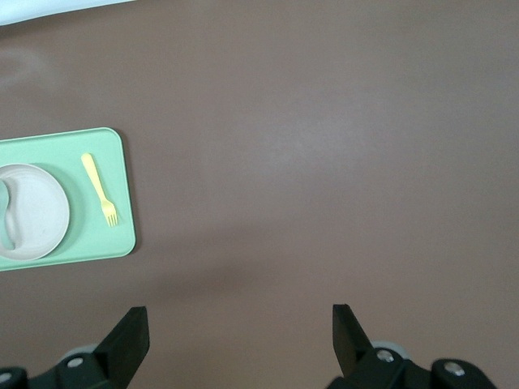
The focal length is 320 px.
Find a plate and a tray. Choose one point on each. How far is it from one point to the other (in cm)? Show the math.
Plate: pixel (38, 212), depth ~ 64.2 cm
Tray: pixel (89, 239), depth ~ 64.6 cm
Gap in the image plane ~ 11.9 cm
Depth gap = 64.6 - 64.2 = 0.4 cm
Distance = sqrt(gap in the image plane**2 + depth gap**2) = sqrt(11.9**2 + 0.4**2) = 11.9 cm
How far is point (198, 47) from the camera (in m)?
0.63
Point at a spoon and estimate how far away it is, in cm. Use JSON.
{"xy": [6, 241], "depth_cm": 62.9}
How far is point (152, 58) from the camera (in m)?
0.63
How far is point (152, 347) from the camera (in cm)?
65.9
